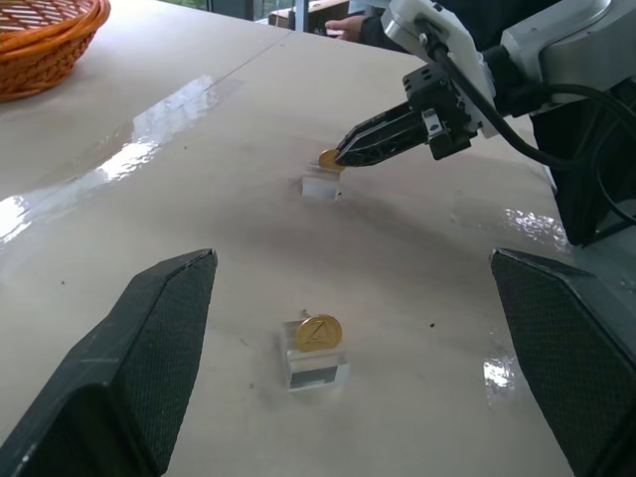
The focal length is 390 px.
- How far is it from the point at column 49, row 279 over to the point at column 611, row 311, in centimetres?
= 24.9
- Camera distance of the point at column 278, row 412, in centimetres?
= 17.5
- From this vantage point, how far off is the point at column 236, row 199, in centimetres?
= 29.0
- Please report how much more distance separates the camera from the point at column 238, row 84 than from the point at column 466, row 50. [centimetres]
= 22.0
